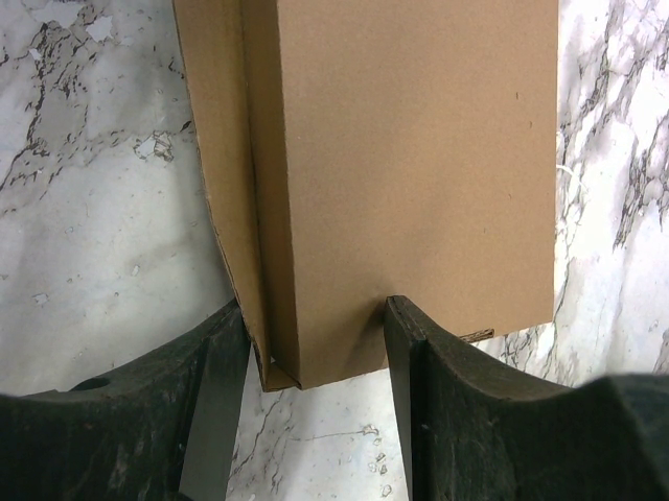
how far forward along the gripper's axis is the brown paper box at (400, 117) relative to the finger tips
roughly 1.9 in
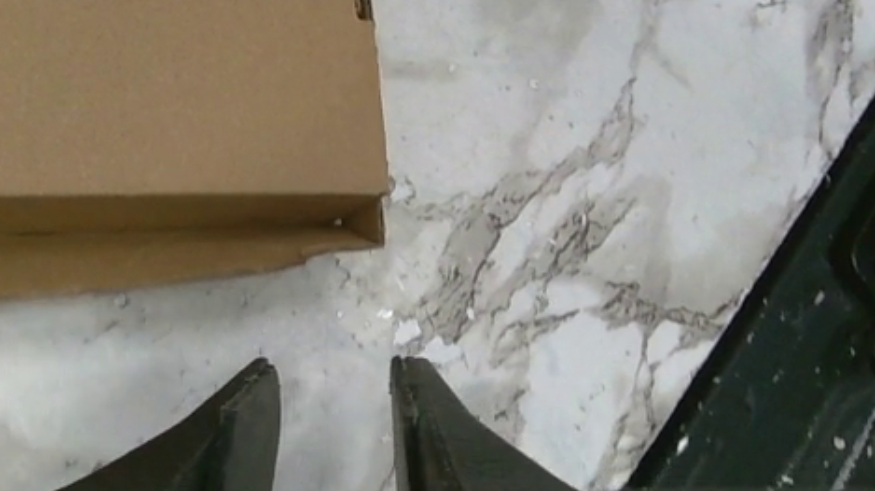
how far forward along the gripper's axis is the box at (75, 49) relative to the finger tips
roughly 1.7 in
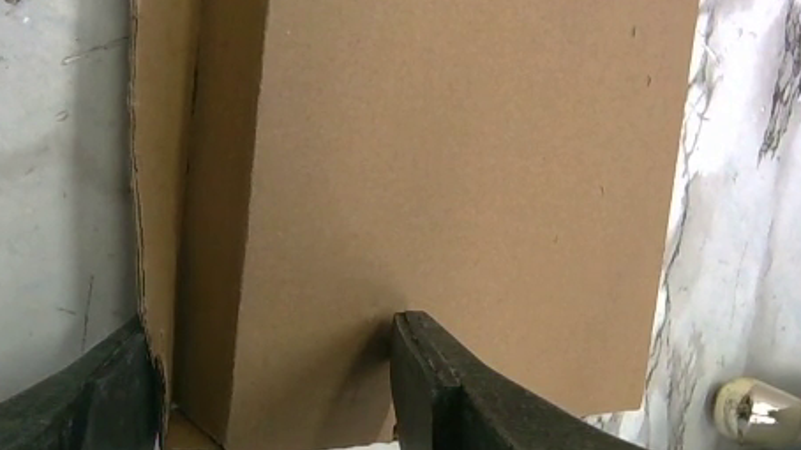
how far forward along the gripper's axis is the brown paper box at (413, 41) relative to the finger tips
roughly 1.6 in
